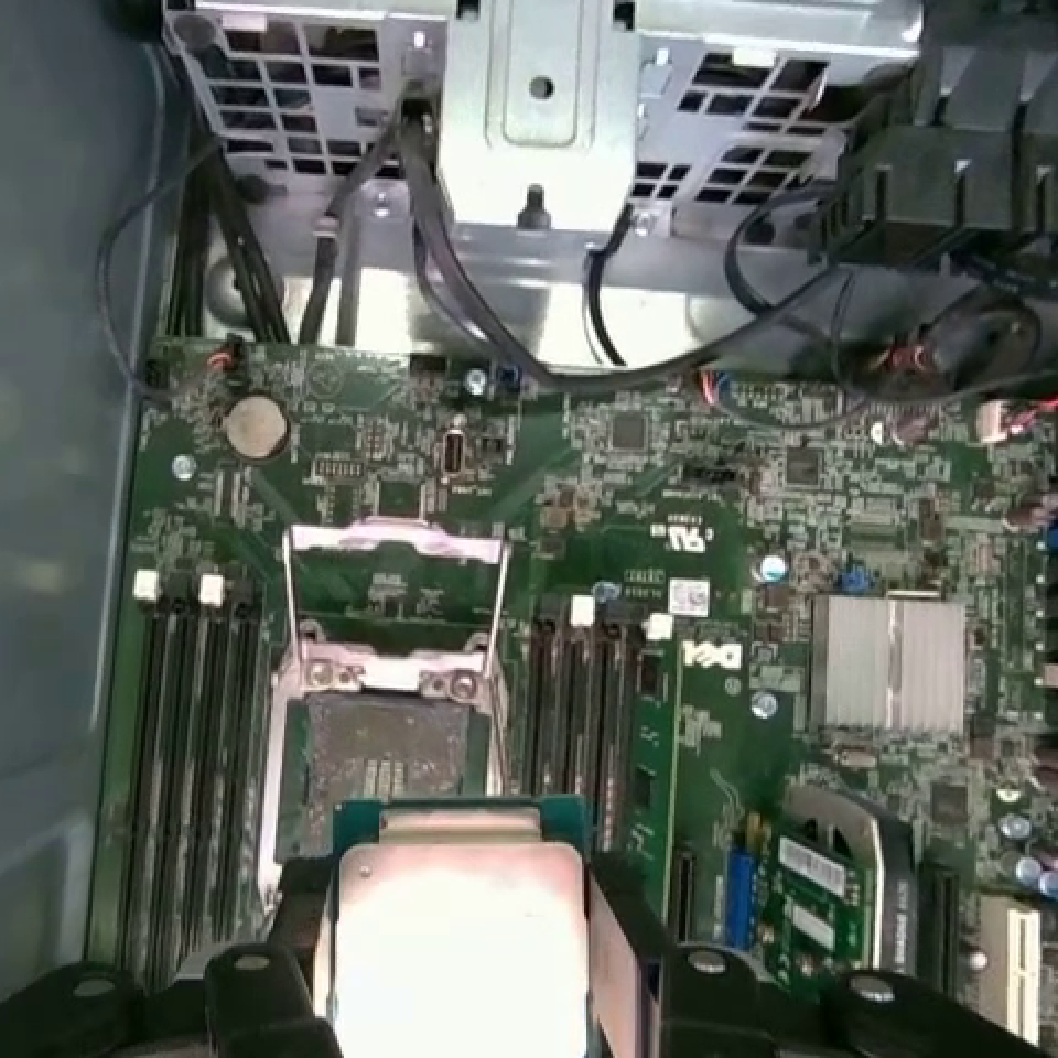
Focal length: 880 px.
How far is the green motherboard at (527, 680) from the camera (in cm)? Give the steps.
True size ≈ 30.0 cm
Edges: (116, 659), (1040, 708)
Size in the image = √((1040 - 116)² + (708 - 659)²) = 925 px
Distance from the camera = focal length · true size / size in the image = 880 · 30.0 / 925 = 28.5 cm
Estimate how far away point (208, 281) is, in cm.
31.1
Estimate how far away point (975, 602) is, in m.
0.283
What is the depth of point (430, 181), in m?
0.225
